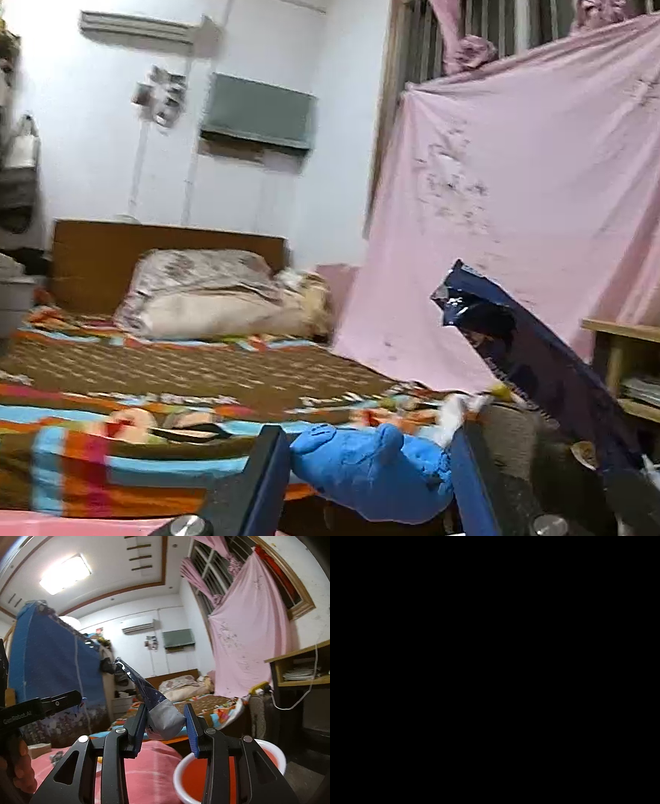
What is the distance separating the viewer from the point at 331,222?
2.557 metres

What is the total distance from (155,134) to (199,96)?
369 millimetres

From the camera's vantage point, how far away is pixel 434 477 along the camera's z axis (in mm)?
107

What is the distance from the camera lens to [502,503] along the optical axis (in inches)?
2.95

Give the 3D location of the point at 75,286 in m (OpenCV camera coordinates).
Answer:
(-1.411, 0.063, 2.265)

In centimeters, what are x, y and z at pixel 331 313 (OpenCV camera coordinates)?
(0.3, 24.0, 238.5)

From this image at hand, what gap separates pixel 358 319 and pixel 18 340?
56.82 inches

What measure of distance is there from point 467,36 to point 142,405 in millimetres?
1775

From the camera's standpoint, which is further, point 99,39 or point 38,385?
point 99,39

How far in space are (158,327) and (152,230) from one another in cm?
78.4

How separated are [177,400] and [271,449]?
1.124m

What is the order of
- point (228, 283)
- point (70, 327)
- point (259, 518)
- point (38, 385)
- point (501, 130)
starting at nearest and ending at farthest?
1. point (259, 518)
2. point (38, 385)
3. point (501, 130)
4. point (70, 327)
5. point (228, 283)

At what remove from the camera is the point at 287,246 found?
9.689 ft

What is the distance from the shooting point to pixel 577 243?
115.6 cm

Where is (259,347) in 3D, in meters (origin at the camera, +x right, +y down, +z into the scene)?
(-0.307, 0.338, 1.941)

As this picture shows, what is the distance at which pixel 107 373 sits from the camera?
127.3 centimetres

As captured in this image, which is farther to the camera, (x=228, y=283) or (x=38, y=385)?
(x=228, y=283)

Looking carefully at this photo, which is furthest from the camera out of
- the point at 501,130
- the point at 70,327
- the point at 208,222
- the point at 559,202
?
the point at 208,222

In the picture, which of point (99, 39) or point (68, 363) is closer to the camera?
point (68, 363)

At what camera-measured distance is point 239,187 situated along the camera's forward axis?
2819 mm

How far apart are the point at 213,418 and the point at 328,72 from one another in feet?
8.183

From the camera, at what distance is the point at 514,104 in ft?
4.705

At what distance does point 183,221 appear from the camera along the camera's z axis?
8.736 feet
